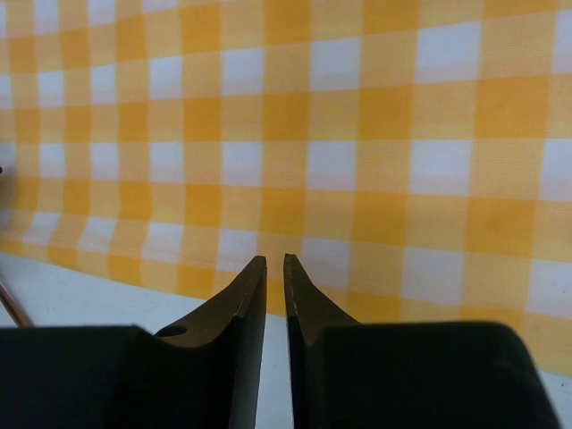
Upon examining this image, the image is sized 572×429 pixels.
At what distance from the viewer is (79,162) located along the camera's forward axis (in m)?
0.244

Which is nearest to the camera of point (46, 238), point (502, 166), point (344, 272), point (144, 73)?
point (502, 166)

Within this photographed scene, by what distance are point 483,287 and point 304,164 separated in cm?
10.4

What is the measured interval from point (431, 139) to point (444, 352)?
0.149 metres

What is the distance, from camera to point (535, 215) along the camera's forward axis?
0.150 m

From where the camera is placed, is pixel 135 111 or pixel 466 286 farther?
pixel 135 111

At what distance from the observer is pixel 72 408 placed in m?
0.029

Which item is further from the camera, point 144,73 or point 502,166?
point 144,73

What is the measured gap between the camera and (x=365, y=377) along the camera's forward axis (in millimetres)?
30

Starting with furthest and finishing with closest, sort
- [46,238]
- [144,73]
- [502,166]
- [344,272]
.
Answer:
[46,238] > [144,73] > [344,272] > [502,166]

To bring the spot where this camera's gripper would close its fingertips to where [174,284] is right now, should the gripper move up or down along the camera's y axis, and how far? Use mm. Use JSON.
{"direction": "down", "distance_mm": 24}

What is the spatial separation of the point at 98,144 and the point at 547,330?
274 millimetres

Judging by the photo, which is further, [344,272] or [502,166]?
[344,272]

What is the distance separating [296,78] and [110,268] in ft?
0.584

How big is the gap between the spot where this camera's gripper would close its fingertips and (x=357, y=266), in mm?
53

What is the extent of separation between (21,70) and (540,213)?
0.334 metres

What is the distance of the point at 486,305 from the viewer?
0.530 feet

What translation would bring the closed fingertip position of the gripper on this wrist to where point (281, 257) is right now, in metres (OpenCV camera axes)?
(0.002, 0.003, 0.048)

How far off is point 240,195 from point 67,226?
146 millimetres

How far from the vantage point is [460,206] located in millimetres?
161

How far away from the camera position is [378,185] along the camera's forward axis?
6.85 inches

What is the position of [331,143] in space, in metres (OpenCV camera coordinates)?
(0.022, -0.038, 0.180)

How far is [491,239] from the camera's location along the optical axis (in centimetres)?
15.8

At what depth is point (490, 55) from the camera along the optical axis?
0.150m

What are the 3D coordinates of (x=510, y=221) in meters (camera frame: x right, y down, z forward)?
(0.098, 0.002, 0.154)

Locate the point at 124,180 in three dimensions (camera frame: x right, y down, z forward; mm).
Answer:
(-108, -24, 233)

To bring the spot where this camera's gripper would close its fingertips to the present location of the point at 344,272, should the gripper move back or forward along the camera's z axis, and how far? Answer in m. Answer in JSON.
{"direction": "forward", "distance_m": 0.036}
